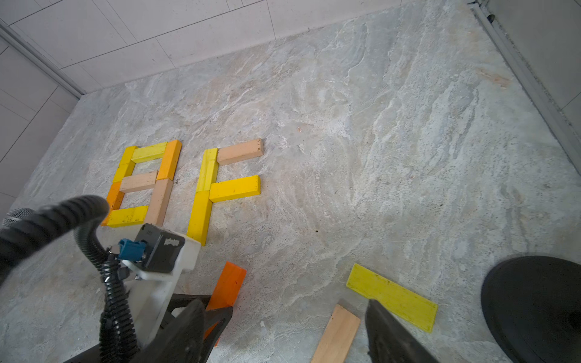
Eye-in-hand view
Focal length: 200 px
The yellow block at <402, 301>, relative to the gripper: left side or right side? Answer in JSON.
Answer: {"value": "right"}
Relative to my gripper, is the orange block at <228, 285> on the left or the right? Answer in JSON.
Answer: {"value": "left"}
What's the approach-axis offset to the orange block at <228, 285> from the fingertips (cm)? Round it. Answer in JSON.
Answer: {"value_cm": 14}
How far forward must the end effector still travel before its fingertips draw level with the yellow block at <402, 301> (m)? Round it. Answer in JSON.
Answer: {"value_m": 0.09}
